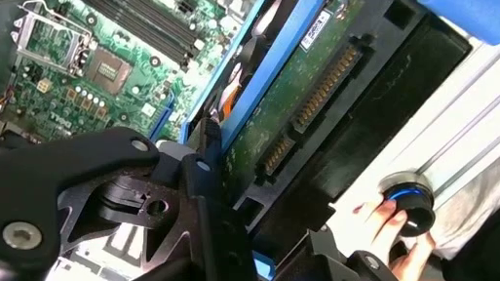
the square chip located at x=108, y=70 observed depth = 41.2 centimeters
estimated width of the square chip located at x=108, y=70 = 3.9 centimeters
